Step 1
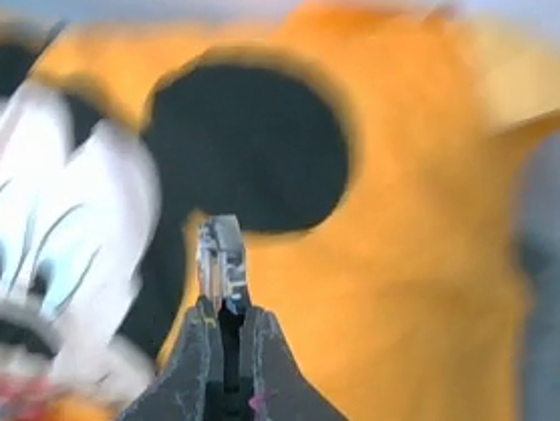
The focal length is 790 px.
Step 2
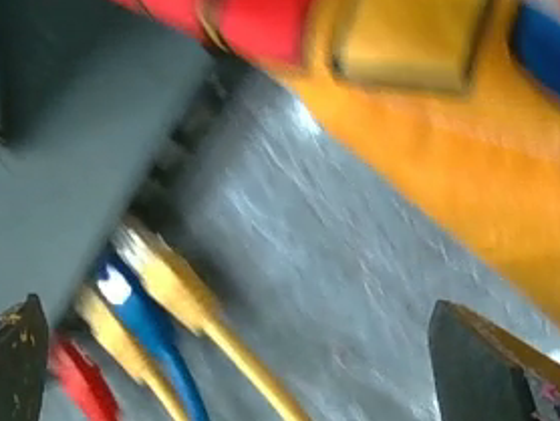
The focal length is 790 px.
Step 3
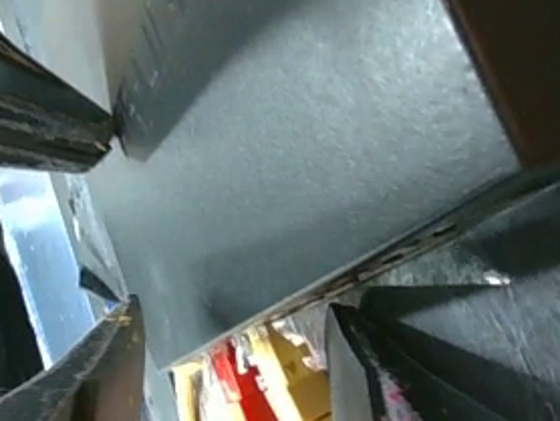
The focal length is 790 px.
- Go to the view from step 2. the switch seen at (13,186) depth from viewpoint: 0.264 metres.
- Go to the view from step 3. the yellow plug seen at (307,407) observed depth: 0.147 metres.
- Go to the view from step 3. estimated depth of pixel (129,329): 0.128 metres.
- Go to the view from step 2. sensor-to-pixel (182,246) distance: 0.257 metres.
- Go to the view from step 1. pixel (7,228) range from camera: 0.538 metres.
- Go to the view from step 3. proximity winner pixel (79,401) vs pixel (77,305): Pixel (79,401).
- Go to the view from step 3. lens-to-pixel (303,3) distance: 0.082 metres.
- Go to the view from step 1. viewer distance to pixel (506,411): 0.583 metres.
